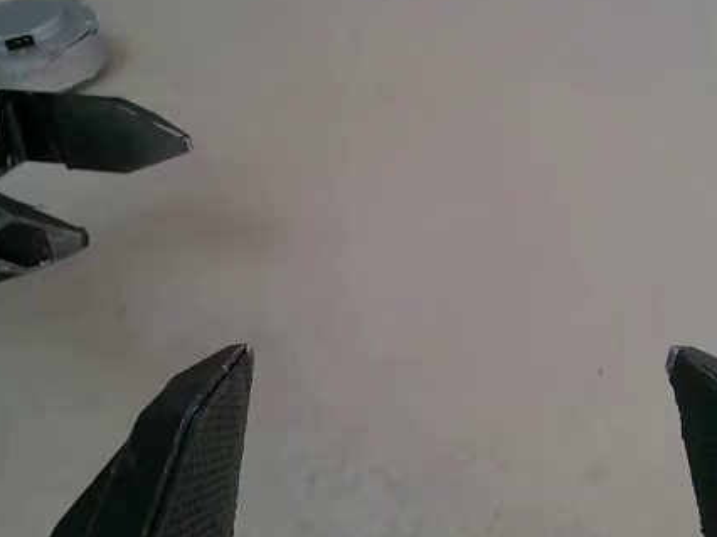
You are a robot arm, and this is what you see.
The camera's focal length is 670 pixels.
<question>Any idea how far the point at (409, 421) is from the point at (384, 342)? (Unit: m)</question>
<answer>0.037</answer>
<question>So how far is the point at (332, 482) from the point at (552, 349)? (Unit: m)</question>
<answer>0.091</answer>
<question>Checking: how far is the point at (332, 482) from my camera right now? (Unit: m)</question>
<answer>0.209</answer>
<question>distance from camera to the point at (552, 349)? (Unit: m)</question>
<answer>0.235</answer>
